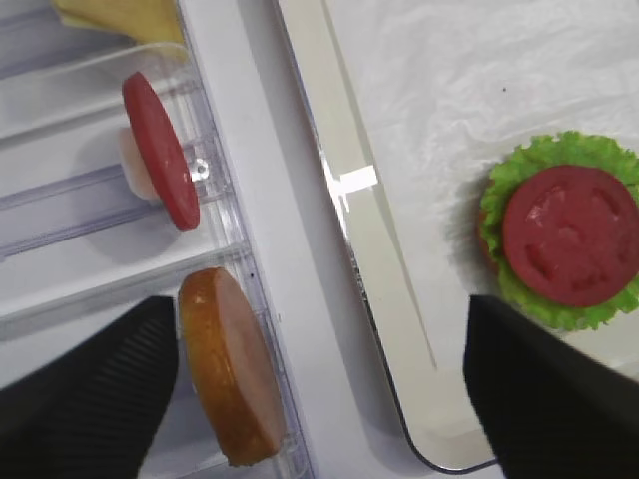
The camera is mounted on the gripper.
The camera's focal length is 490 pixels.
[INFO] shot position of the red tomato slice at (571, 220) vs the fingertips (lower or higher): higher
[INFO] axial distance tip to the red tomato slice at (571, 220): 15.8 centimeters
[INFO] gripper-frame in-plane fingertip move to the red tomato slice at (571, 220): 14.4 centimeters right / 3.5 centimeters down
